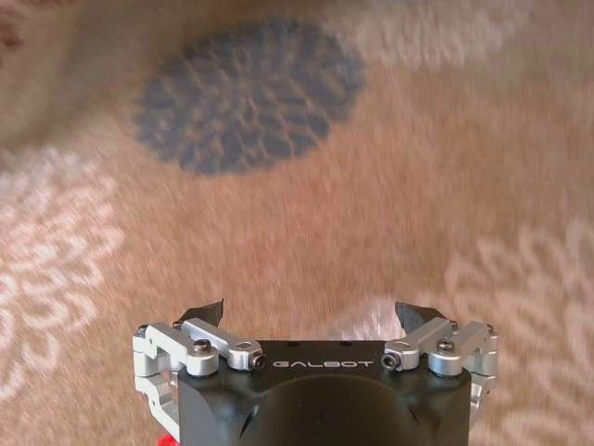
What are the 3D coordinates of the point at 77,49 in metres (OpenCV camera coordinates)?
(-0.425, -0.347, 0.709)

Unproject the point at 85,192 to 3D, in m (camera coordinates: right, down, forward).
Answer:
(-0.291, -0.046, 0.507)

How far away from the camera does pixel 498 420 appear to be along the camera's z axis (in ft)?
0.96

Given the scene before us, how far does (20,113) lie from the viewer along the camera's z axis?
24.61 inches

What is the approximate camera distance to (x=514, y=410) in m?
0.29

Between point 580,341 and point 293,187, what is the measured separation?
0.33m

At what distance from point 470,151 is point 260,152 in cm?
26.7

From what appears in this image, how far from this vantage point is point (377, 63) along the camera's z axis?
0.55 m

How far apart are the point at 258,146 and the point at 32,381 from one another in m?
0.38

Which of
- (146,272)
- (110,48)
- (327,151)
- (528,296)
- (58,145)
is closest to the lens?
(528,296)

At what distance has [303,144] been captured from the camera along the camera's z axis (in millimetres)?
494

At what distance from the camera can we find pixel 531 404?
29.5 cm

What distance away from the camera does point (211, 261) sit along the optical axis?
1.382ft

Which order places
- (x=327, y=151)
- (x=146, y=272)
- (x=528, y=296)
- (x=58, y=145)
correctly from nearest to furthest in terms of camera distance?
(x=528, y=296) < (x=146, y=272) < (x=327, y=151) < (x=58, y=145)

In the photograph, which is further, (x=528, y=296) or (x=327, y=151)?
(x=327, y=151)

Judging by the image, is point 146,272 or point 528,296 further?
point 146,272

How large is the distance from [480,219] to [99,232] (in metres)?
0.46

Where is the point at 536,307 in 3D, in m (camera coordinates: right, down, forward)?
(0.228, 0.077, 0.335)

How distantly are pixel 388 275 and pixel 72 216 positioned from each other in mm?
418

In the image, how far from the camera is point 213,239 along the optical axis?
0.44 m

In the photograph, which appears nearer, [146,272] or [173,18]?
[146,272]

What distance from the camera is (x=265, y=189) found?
0.46m

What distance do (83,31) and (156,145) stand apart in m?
0.42
